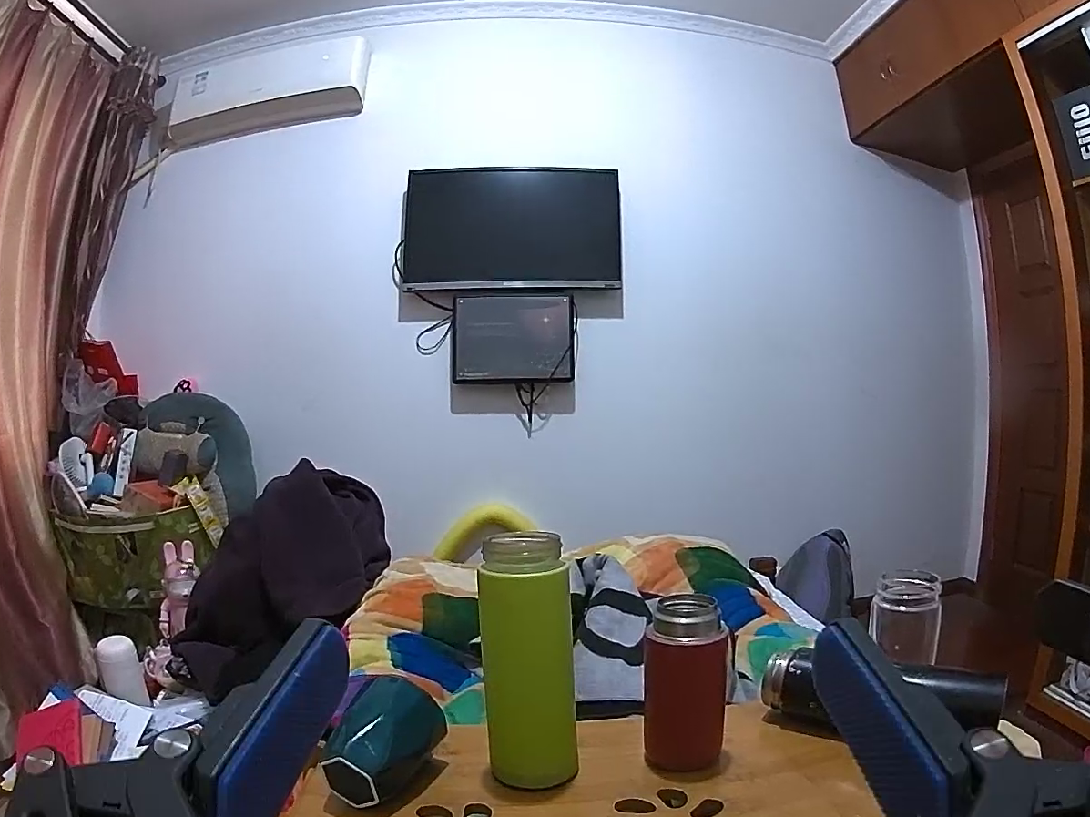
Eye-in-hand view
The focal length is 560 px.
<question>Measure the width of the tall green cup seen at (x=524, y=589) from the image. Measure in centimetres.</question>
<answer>6.0 cm.</answer>
